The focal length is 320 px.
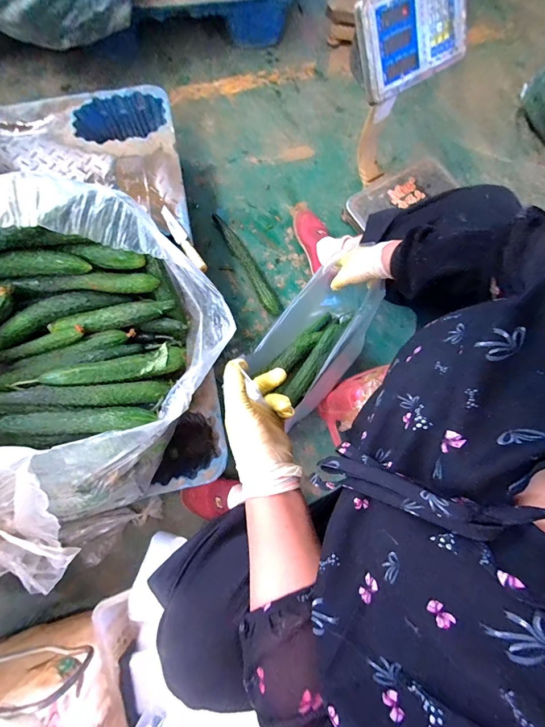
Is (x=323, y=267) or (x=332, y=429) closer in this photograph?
(x=323, y=267)

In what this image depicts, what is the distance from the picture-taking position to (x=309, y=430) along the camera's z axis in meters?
0.788

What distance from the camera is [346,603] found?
0.198m

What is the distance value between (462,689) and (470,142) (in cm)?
137.7

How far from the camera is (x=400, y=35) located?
23.43 inches

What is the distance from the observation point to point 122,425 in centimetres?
46.7

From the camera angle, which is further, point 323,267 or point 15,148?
point 15,148

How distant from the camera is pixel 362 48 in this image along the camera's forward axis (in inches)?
23.26

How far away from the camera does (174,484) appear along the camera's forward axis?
2.021 feet

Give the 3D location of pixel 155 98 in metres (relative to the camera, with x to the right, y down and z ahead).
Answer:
(-0.308, -0.699, 0.832)

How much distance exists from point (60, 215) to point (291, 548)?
552mm

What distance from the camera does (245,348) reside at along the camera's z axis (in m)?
0.840

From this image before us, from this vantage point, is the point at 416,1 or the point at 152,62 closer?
the point at 416,1

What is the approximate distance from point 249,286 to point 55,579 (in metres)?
0.725

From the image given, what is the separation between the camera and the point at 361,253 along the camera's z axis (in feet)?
1.838

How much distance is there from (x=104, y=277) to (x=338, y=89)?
3.332ft

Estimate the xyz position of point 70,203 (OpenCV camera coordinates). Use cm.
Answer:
(-30.9, -24.5, 48.4)

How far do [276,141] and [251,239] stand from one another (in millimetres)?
354

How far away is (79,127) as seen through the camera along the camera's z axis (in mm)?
807

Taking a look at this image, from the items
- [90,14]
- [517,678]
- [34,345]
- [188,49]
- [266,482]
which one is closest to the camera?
[517,678]

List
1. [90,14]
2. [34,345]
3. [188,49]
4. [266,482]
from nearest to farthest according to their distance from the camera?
1. [266,482]
2. [34,345]
3. [90,14]
4. [188,49]

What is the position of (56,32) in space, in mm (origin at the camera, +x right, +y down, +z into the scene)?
(-576, -881, 841)

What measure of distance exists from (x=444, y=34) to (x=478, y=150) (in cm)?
53.0
